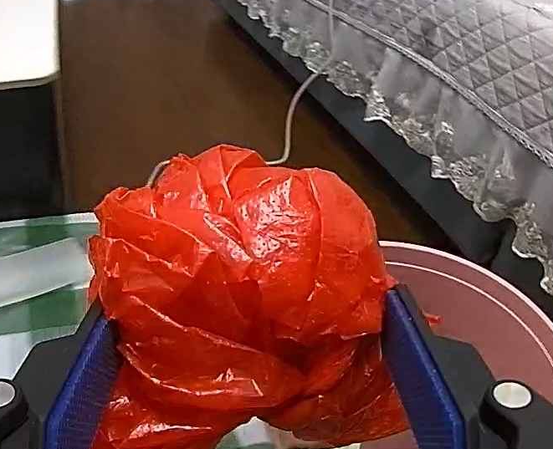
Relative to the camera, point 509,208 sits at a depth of 24.8 in.
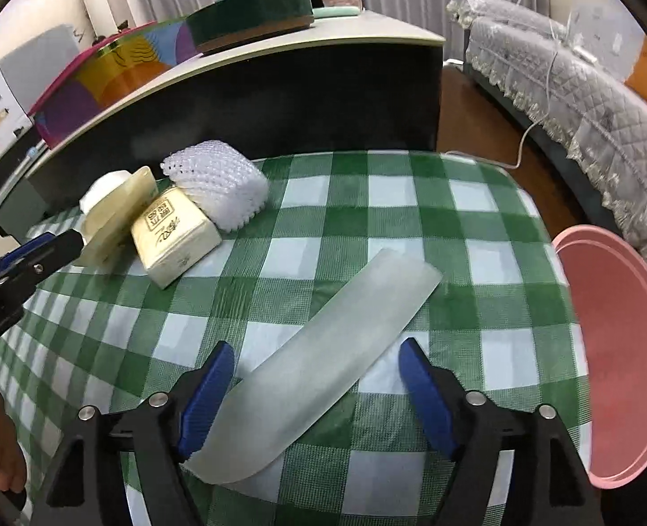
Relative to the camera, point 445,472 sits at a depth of 3.2 in.
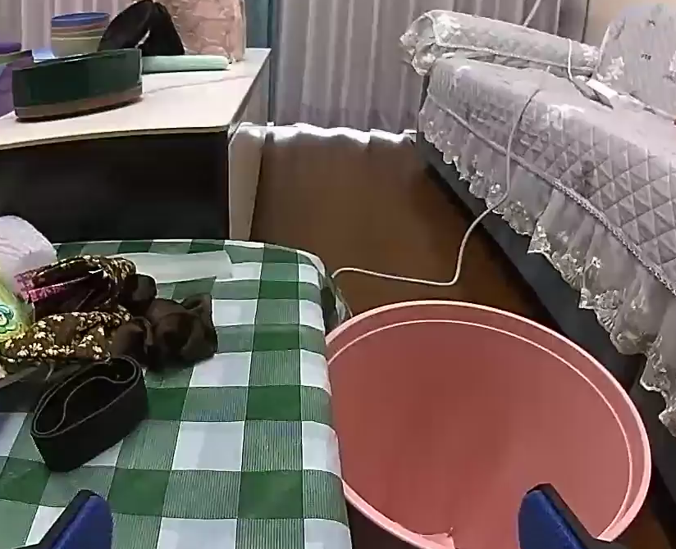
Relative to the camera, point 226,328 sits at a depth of 12.0 in.
